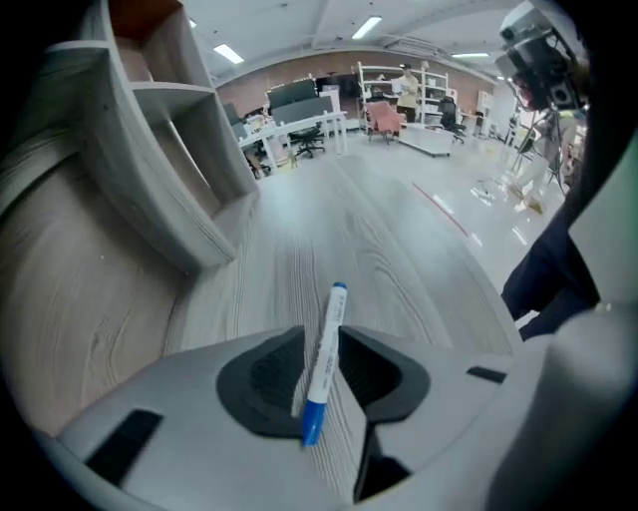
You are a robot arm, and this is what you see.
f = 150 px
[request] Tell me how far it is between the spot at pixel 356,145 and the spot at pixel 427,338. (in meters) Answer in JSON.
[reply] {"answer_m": 3.580}
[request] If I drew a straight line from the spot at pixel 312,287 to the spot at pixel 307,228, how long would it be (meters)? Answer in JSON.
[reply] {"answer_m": 0.092}
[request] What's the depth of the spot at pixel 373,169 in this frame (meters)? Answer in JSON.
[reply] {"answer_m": 0.284}
